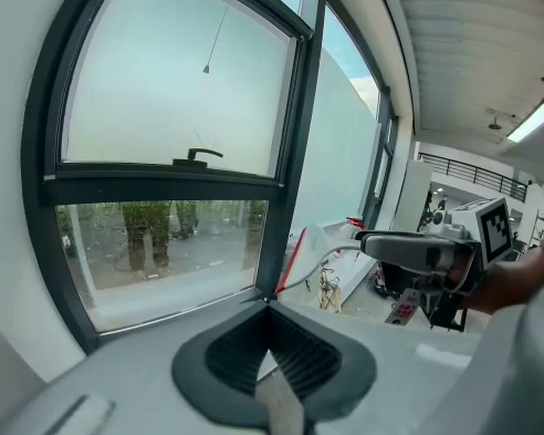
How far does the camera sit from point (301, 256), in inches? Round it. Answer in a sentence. Measured from the camera, point (301, 256) is 8 in away.
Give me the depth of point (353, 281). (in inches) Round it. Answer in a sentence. Relative to the camera, point (353, 281) sits at a depth of 59 in.
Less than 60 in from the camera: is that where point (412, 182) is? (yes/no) No
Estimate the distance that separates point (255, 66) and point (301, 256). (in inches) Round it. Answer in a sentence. Point (255, 66) and point (301, 256) sit about 31 in from each other.
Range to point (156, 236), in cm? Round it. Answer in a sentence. The estimated depth of point (156, 236) from the camera is 56 cm.
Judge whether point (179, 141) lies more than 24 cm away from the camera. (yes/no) Yes
